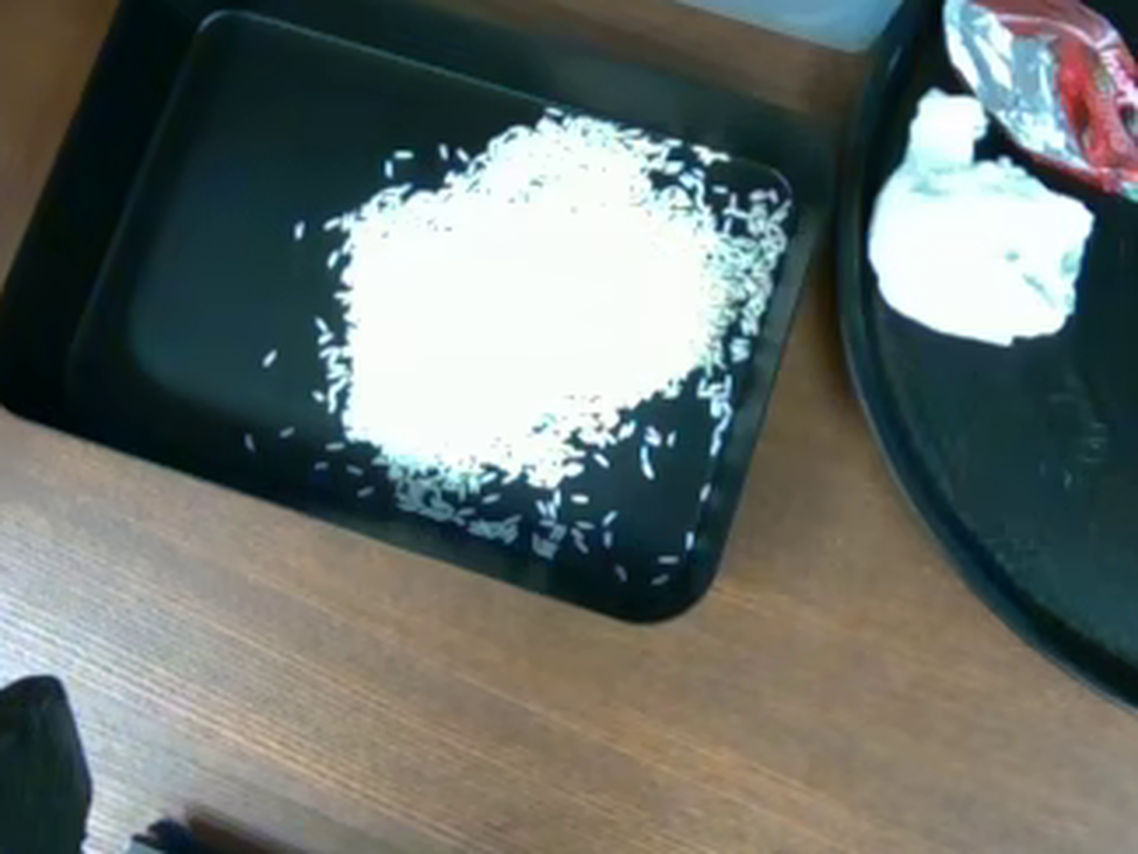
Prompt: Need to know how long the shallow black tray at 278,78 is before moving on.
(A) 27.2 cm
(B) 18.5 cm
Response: A

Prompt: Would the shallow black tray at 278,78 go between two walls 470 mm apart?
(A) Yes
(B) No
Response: A

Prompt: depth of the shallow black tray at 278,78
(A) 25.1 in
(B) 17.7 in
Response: B

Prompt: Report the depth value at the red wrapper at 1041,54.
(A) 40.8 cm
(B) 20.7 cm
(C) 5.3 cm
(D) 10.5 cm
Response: A

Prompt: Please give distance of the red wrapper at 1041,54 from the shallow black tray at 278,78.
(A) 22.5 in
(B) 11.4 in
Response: B

